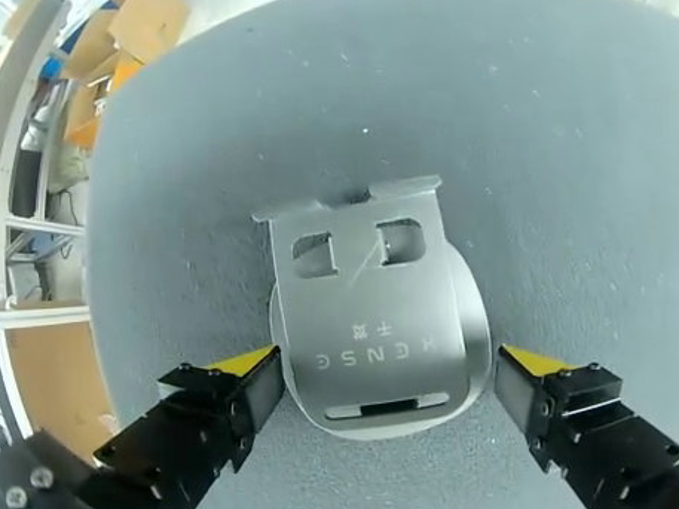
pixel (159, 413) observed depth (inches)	2.6
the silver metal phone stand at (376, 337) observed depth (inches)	3.9
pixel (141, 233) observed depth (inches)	5.8
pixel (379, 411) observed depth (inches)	3.9
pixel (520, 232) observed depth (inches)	4.5
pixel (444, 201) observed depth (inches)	4.7
